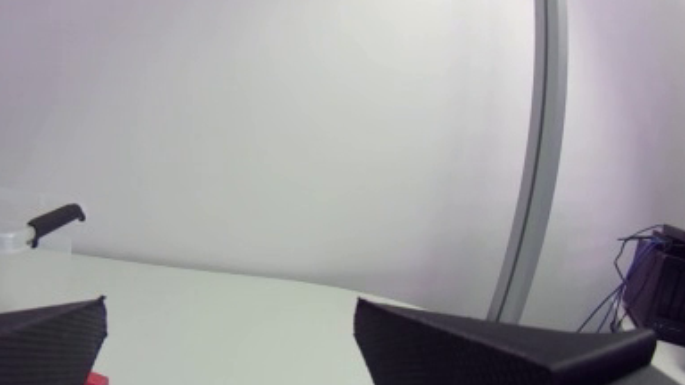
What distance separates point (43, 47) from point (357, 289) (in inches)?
33.16

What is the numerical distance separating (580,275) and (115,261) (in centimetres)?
126.3

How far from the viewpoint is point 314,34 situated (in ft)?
2.498

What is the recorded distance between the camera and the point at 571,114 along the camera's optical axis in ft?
3.216

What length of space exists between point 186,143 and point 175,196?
10.7 cm

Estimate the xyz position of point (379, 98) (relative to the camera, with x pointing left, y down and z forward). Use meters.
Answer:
(-0.080, -0.190, 0.820)

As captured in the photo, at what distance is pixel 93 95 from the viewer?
0.658 metres

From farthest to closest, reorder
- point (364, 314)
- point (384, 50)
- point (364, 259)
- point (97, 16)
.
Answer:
point (364, 259), point (384, 50), point (97, 16), point (364, 314)

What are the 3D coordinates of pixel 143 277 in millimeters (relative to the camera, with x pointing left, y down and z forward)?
(351, 154, 652)

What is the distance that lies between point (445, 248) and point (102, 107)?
2.610 ft

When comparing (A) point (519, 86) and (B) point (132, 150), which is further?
(A) point (519, 86)

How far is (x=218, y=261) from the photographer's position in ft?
2.562

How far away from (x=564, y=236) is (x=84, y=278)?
1.174 meters

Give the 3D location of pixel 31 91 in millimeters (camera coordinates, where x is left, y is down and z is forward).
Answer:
(602, -214, 615)

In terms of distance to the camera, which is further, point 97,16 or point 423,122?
point 423,122

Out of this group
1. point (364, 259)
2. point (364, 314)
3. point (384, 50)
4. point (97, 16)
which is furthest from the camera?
point (364, 259)

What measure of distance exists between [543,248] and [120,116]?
42.34 inches

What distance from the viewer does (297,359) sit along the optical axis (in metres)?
0.504

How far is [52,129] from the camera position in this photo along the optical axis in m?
0.641

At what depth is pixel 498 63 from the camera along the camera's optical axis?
0.891m

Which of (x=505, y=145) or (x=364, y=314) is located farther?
(x=505, y=145)

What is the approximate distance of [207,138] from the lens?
2.416 ft

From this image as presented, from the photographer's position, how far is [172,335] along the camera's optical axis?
1.597 ft
